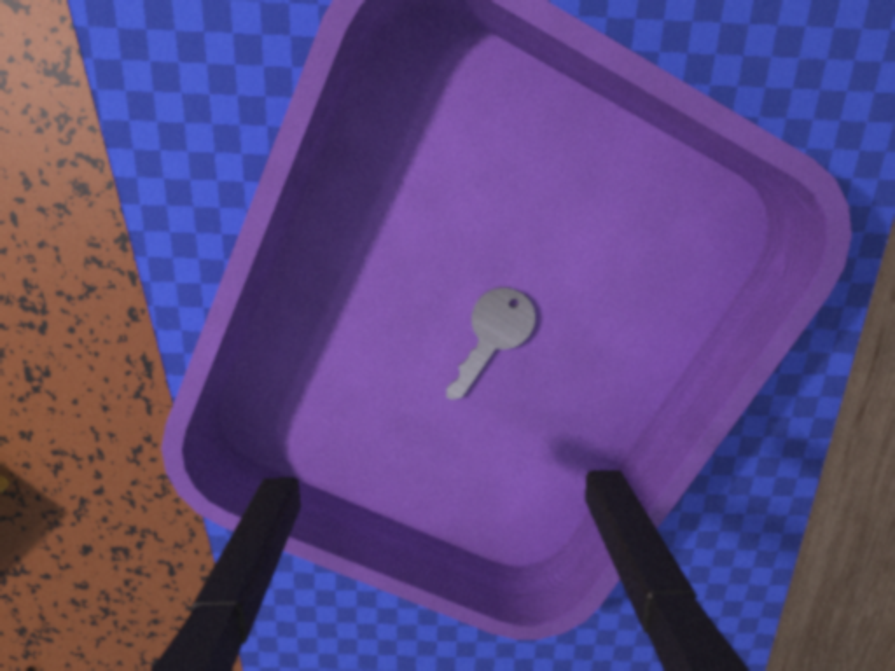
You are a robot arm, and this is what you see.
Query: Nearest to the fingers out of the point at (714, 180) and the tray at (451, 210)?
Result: The tray
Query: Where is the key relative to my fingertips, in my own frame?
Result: Right: 21 mm, up: 14 mm and forward: 87 mm
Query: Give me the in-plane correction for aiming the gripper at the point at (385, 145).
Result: Left: 19 mm and up: 82 mm
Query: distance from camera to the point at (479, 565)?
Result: 243 mm
